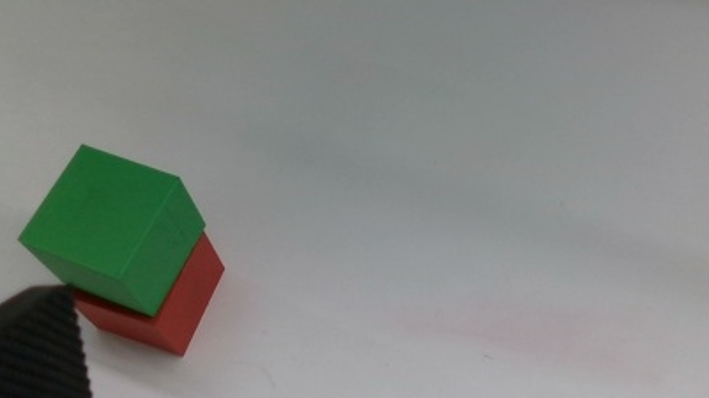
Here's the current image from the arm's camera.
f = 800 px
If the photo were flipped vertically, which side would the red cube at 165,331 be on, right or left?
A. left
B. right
A. left

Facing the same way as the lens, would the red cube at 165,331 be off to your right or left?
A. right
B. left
B. left

